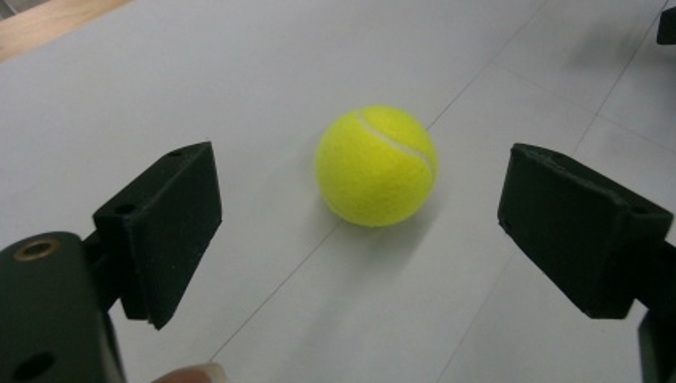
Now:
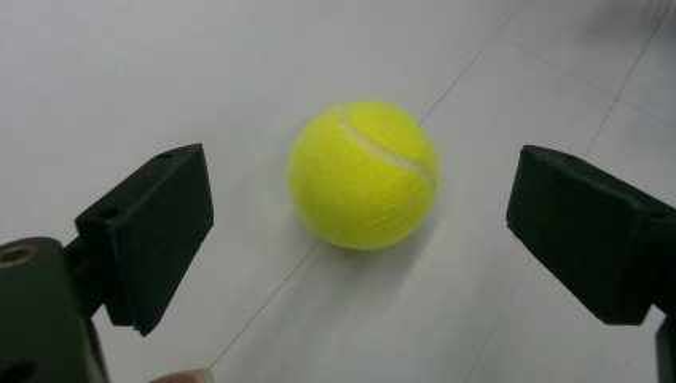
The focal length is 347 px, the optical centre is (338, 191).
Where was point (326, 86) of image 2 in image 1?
[344, 101]
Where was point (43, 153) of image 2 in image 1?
[111, 150]
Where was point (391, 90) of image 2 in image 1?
[399, 105]
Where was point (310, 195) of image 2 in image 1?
[333, 175]
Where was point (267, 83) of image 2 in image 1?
[294, 98]
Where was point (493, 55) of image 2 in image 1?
[488, 77]
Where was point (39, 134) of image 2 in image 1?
[107, 135]
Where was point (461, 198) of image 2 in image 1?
[459, 193]
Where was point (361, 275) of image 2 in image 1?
[373, 252]
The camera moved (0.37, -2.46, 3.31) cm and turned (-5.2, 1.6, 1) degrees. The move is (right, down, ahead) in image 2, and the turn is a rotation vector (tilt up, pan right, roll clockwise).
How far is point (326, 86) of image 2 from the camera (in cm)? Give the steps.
In image 1: (344, 101)
Lens distortion: small
Corrected for the turn = (344, 101) rotated by (5.2, -1.6, -1) degrees = (332, 66)
Parallax in y = 66 - 86 = -20 px
Pixels from centre = 66 - 191 = -125 px
Depth = (focal length * move down - pixels from centre * move ahead) / parallax = (347 * (-2.46) - (-125) * 3.31) / (-20) = (-853.62 - (-413.75)) / (-20) = -439.87 / (-20) = 22.0 cm
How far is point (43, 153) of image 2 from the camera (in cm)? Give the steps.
In image 1: (111, 150)
Lens distortion: small
Corrected for the turn = (111, 150) rotated by (5.2, -1.6, -1) degrees = (92, 121)
Parallax in x = 92 - 43 = 49 px
Pixels from centre = 92 - 338 = -246 px
Depth = (focal length * move right - pixels from centre * move ahead) / parallax = (347 * 0.37 - (-246) * 3.31) / 49 = (128.39 - (-814.26)) / 49 = 942.65 / 49 = 19.2 cm
